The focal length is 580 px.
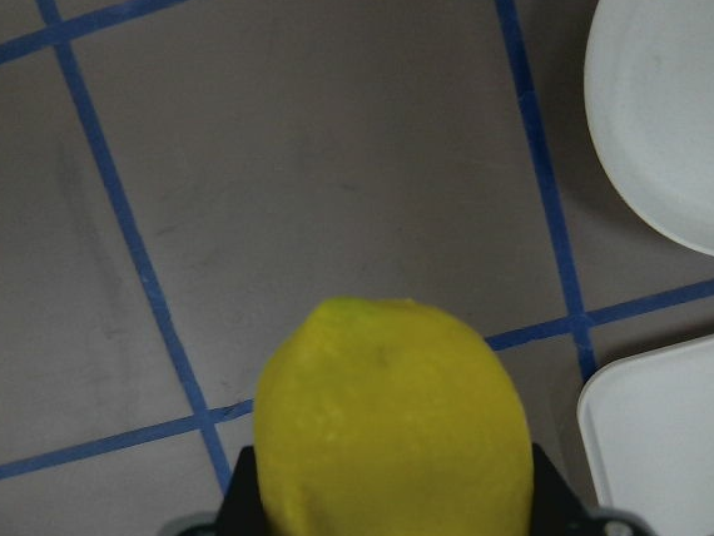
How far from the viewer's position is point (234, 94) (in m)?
0.33

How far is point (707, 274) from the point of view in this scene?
348 mm

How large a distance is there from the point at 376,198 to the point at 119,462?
9.37 inches

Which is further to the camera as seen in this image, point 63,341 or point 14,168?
point 63,341

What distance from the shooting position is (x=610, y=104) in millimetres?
318

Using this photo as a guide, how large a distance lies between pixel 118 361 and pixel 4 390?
0.255ft

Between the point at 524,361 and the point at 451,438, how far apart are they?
10.11 inches

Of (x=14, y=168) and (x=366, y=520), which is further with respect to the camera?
(x=14, y=168)

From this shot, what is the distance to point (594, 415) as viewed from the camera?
0.36 metres

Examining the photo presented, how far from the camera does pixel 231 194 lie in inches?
13.29

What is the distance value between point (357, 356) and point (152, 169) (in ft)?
0.82

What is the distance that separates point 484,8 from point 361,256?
0.499ft

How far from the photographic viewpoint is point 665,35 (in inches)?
12.30

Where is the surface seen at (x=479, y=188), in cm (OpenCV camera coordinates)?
(7.0, -4.6, 33.6)

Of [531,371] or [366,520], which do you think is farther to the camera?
[531,371]

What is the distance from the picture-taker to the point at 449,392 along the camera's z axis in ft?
0.40

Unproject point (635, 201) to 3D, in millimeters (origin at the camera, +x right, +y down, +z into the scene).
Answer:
(152, -37, 320)

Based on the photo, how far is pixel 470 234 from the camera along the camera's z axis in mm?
342

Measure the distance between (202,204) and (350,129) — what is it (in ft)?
0.32

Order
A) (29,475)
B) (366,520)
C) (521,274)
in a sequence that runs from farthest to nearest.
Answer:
(29,475), (521,274), (366,520)

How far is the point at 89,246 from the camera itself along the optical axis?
1.131ft

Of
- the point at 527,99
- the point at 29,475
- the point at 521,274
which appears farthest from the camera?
the point at 29,475

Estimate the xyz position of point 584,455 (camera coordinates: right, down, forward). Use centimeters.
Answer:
(14.4, 11.9, 37.3)
